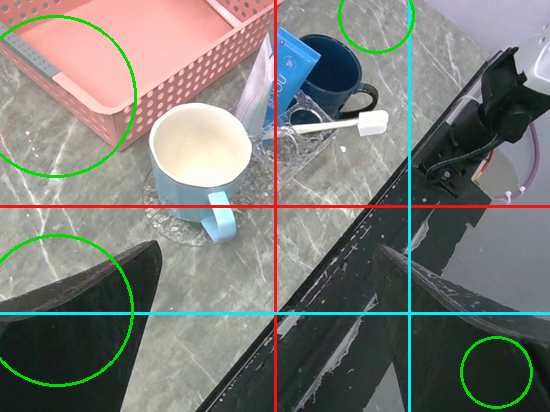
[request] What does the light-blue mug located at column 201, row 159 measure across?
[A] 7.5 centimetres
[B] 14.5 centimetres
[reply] A
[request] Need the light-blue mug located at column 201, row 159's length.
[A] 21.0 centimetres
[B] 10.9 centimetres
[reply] B
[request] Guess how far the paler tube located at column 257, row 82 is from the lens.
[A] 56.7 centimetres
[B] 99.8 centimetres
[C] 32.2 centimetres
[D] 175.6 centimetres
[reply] C
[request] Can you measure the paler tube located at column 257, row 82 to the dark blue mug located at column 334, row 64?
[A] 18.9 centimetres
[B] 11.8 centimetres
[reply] A
